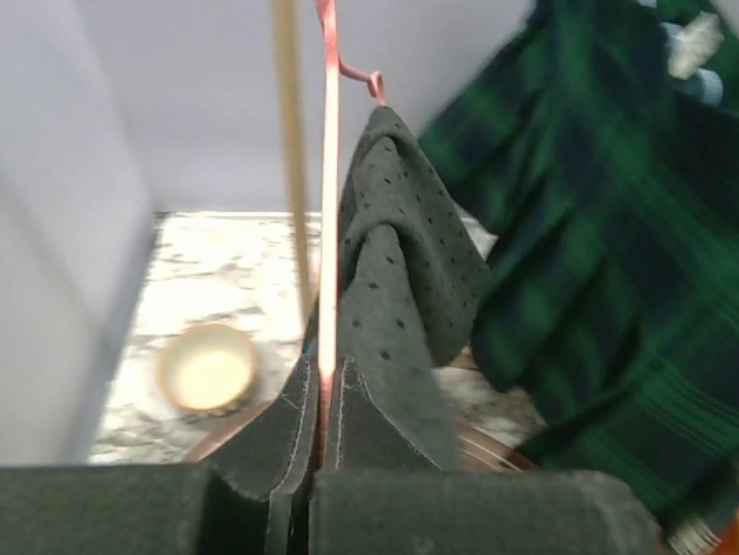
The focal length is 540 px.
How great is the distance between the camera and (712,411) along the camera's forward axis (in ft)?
1.041

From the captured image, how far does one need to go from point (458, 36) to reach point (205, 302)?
462mm

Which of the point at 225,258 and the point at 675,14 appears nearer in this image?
the point at 675,14

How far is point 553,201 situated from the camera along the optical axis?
46.9 centimetres

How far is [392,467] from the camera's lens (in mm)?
75

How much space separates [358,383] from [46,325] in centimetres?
53.6

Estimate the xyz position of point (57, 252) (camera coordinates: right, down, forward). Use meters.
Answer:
(-0.330, -0.026, 0.558)

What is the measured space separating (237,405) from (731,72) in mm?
546

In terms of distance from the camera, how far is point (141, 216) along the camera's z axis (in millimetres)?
787

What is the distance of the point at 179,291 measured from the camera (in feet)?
2.420

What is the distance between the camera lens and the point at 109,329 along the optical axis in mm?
683

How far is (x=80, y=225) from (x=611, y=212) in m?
0.549

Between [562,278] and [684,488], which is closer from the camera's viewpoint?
[684,488]

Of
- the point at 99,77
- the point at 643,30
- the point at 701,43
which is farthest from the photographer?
the point at 99,77

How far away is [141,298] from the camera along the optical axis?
72.8 cm

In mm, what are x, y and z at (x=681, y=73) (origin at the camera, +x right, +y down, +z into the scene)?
(233, -152, 411)

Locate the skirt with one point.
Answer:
(408,269)

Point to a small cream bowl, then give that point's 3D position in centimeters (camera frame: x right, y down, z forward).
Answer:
[207, 368], at (-19.5, 10.9, 63.6)

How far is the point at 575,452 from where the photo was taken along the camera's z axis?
42.3cm
